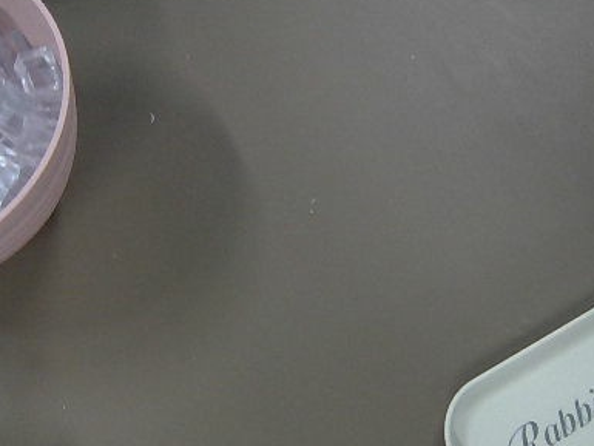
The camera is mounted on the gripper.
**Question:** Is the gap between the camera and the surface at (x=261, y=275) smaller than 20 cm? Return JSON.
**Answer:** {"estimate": false}

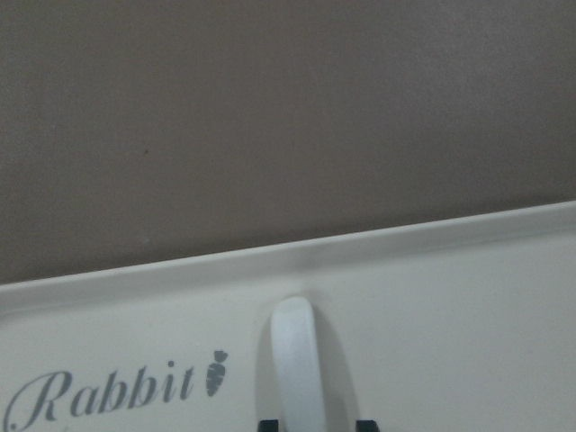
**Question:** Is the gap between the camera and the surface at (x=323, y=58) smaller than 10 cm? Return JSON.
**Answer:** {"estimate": false}

